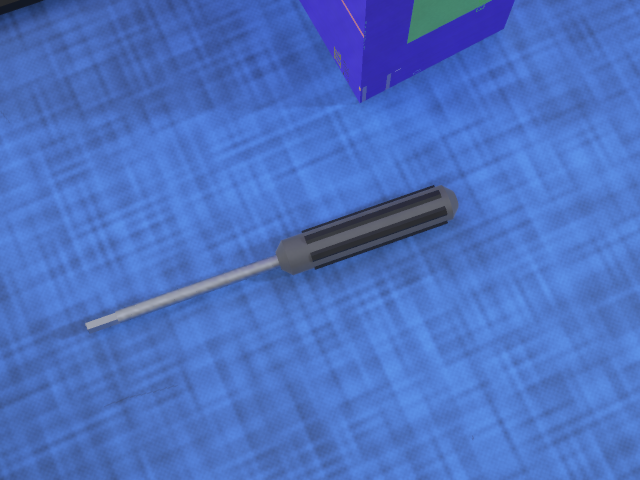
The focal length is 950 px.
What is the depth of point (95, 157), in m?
0.316
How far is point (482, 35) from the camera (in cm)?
31.8
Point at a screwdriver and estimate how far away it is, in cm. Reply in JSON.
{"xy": [316, 247], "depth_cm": 29.5}
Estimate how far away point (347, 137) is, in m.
0.316
